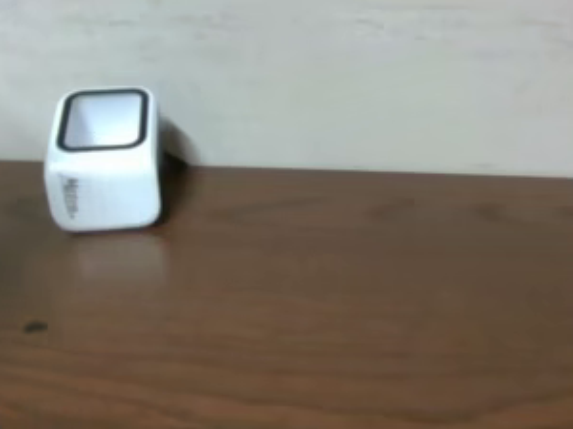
| measured depth of the surface at (x=146, y=61) (meters) | 0.597 |
| viewer distance to the surface at (x=260, y=161) (meters) | 0.626 |
| the surface at (x=174, y=328) observed depth (meters) | 0.397 |
| distant one of the surface at (x=249, y=239), the surface at (x=172, y=317) | surface at (x=249, y=239) |
| camera-to-surface at (x=186, y=340) distance (meters) | 0.386 |
| the surface at (x=258, y=395) z-depth (meters) | 0.340 |
